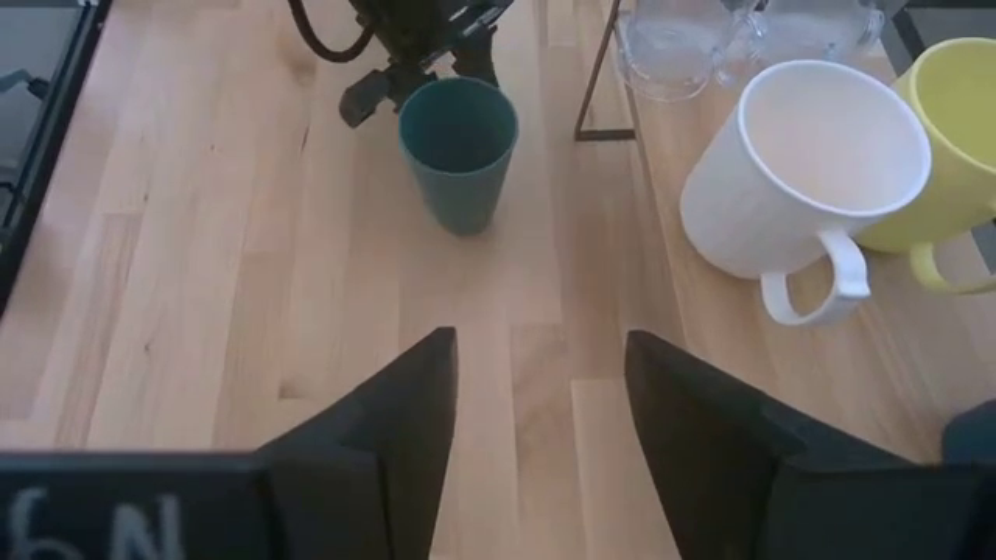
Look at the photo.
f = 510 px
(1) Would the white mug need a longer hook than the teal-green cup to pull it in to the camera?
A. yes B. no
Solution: B
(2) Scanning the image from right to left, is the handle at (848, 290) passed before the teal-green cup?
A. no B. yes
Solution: B
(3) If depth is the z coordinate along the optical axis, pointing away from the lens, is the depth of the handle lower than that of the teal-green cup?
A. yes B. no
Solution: A
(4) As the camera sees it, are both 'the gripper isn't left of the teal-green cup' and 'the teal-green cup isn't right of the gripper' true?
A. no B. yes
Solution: B
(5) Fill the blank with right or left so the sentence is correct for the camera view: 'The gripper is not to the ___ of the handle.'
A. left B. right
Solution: B
